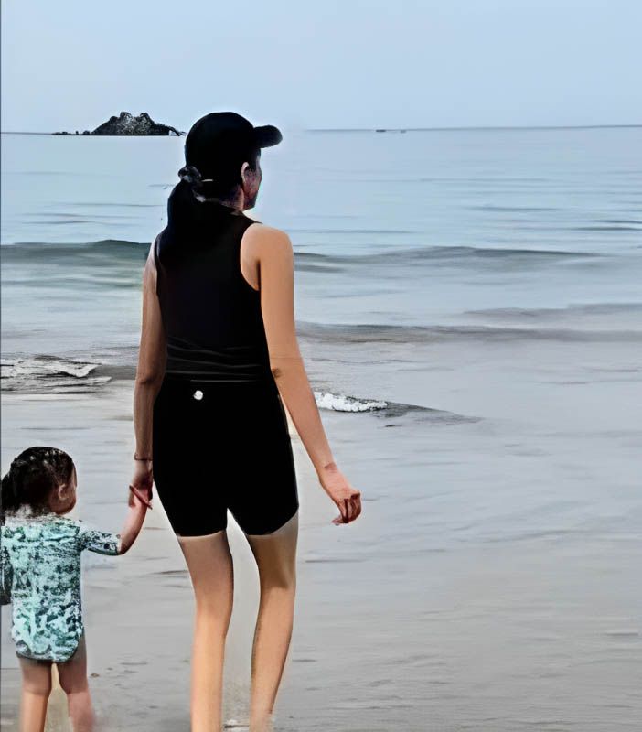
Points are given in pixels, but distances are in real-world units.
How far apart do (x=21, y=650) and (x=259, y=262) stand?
95 centimetres

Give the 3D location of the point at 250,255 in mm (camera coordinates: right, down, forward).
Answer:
(-144, -223, 2859)

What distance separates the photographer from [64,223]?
13.0 feet

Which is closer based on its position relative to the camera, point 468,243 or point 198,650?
point 198,650

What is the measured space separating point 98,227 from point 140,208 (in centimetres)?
29

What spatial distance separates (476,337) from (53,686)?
171cm

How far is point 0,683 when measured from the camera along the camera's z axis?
333 cm

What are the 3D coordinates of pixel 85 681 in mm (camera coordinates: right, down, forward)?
(-508, 680, 3043)

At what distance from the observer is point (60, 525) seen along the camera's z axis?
288 cm

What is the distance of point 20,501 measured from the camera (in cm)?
288

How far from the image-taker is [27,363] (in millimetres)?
3816

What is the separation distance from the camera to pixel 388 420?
400 cm

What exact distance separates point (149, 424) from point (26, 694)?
2.05 ft

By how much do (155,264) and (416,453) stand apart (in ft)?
4.11

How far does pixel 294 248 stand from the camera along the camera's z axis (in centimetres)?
375

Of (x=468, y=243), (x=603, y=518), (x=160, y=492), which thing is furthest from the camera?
(x=468, y=243)

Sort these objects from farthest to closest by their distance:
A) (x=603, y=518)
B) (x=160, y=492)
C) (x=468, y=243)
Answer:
(x=468, y=243), (x=603, y=518), (x=160, y=492)

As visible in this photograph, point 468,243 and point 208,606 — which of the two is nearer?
point 208,606

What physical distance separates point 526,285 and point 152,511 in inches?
59.5

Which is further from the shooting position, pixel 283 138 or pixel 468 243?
pixel 468 243

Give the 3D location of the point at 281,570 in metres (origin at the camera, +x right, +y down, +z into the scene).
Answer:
(-0.08, 0.44, 3.01)

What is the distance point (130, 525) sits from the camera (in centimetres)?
308

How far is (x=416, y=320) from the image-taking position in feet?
14.2
